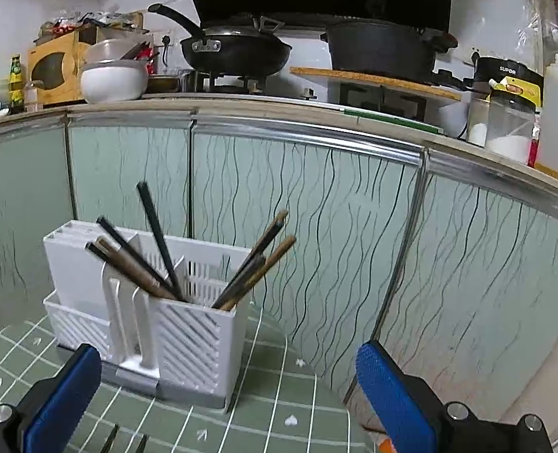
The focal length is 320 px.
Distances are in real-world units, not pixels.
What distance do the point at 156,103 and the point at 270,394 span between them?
610 mm

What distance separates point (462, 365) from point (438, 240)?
0.946 feet

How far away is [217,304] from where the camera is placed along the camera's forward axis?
0.27 m

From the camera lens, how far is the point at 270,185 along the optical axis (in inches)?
23.63

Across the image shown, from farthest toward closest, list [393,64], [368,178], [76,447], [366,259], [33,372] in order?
[393,64] > [366,259] > [368,178] > [33,372] > [76,447]

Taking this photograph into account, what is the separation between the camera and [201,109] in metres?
0.60

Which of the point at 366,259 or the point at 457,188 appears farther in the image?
the point at 366,259

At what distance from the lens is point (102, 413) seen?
0.928 feet

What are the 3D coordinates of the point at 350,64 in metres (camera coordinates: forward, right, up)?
(0.687, 0.185, 0.390)

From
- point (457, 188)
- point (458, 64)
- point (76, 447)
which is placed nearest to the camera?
point (76, 447)

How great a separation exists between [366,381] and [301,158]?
49.1 centimetres

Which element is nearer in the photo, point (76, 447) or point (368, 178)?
point (76, 447)

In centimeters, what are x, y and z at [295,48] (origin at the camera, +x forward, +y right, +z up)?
(101.7, 8.2, 63.7)

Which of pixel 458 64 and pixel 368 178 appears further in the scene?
pixel 458 64

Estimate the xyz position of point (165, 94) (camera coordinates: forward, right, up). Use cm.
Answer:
(71.3, -26.8, 33.7)

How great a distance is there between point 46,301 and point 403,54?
2.690ft

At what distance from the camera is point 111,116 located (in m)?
0.67

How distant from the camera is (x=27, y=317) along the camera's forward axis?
0.71 m

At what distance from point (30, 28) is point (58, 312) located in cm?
138.0

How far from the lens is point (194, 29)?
2.119 feet

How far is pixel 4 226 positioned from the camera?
0.61 meters

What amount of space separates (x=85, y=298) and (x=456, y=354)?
66.1 centimetres

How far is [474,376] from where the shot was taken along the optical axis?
540mm
